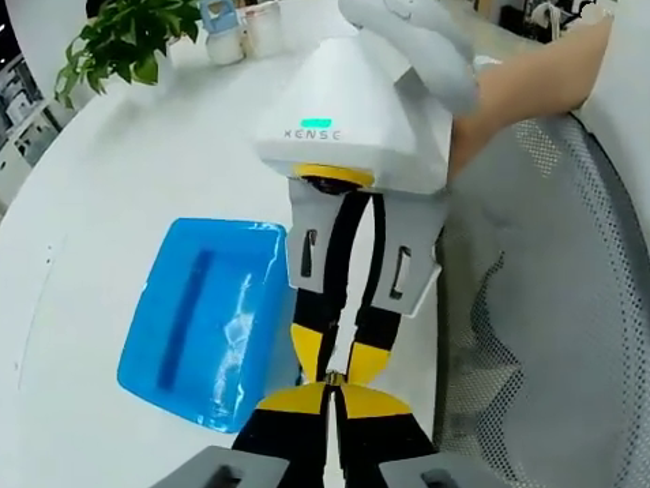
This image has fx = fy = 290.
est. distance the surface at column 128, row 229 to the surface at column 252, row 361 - 282 mm
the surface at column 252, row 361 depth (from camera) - 188 mm
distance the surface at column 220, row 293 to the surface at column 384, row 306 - 181 mm
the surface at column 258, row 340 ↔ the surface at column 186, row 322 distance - 100 mm
